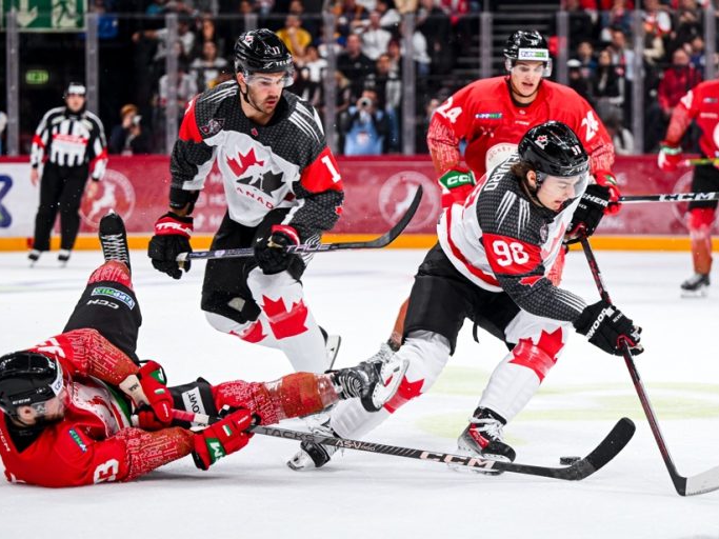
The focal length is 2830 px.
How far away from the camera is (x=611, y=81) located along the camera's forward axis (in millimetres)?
21013

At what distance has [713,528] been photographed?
617cm

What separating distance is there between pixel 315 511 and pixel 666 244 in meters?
14.8

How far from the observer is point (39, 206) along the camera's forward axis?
19.4m

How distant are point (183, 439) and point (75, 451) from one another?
1.10 ft

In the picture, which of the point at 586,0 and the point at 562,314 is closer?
the point at 562,314

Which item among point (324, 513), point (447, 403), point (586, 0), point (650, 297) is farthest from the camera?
point (586, 0)

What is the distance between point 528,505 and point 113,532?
1064mm

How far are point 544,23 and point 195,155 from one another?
14.5 metres

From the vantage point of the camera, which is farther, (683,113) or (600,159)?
(683,113)

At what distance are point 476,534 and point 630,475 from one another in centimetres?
132

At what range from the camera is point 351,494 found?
22.6 feet

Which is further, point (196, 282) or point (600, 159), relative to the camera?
point (196, 282)

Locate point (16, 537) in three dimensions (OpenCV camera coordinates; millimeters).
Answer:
(-729, 569, 6005)

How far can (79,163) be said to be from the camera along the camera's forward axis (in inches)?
764

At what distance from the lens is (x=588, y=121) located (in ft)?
32.4

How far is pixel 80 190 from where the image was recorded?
64.4ft

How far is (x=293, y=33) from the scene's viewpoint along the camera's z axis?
2142cm

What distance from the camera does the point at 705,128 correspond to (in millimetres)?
16450

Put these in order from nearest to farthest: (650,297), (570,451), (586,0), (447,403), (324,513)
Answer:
1. (324,513)
2. (570,451)
3. (447,403)
4. (650,297)
5. (586,0)

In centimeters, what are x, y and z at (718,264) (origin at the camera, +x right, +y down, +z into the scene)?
(246, -3, 1939)

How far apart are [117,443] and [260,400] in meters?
0.55

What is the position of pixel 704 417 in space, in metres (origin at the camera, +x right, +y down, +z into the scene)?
(1.09, 0.47, 8.93)
